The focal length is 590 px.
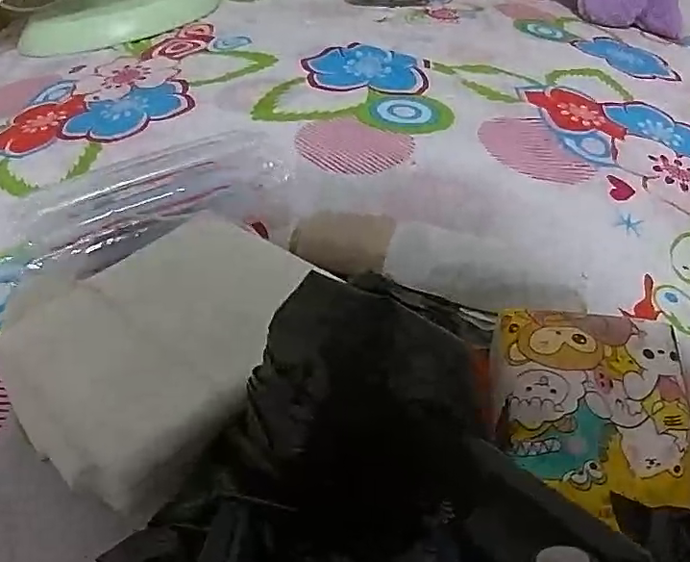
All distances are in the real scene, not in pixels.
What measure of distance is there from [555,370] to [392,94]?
0.215 metres

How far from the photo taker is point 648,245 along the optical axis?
0.215 metres

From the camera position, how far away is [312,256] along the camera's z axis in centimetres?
18.2

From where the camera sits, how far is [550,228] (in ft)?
0.717

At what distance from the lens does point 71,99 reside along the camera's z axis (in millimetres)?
319

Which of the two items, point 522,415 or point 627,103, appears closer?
point 522,415

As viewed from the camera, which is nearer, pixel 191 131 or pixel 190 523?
pixel 190 523

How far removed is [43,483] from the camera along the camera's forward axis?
0.440 ft

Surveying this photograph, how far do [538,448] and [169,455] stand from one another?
0.078 metres

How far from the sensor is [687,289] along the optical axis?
7.73 inches

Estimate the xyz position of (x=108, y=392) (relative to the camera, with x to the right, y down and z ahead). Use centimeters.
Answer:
(-5.4, 2.4, 12.4)

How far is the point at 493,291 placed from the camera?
0.167 meters

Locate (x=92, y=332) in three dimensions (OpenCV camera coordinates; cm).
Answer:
(-6.2, 1.1, 13.7)

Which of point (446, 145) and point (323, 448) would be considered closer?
point (323, 448)

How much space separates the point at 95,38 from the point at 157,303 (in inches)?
13.27

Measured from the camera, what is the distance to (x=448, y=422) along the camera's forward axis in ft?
0.349

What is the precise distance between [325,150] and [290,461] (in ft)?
0.583

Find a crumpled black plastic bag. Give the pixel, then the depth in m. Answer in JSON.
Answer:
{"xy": [347, 394], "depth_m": 0.104}
